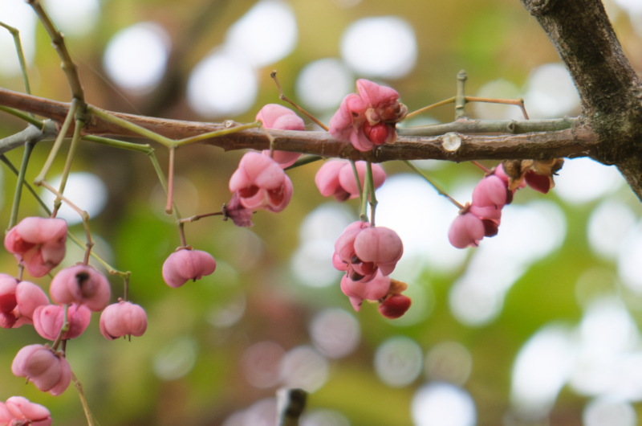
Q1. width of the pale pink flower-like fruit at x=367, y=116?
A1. 1.3 cm.

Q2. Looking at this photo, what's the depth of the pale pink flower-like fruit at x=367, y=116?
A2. 11.9 cm.

